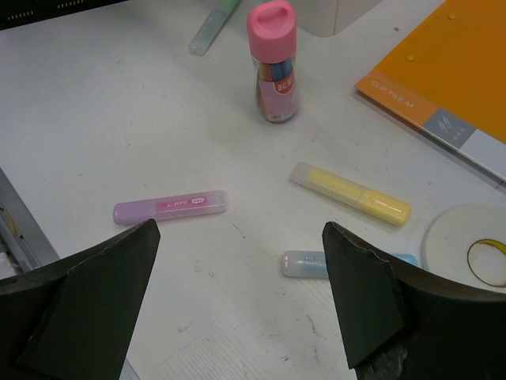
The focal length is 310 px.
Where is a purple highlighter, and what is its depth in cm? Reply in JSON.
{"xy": [170, 207], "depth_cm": 31.7}
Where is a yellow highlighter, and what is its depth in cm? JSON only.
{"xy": [350, 192], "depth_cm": 30.0}
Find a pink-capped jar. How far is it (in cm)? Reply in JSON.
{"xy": [273, 63], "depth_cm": 27.6}
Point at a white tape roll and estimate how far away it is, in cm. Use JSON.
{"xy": [466, 245], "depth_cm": 27.5}
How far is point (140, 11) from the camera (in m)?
0.471
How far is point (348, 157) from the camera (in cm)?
33.2
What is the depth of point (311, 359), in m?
0.262
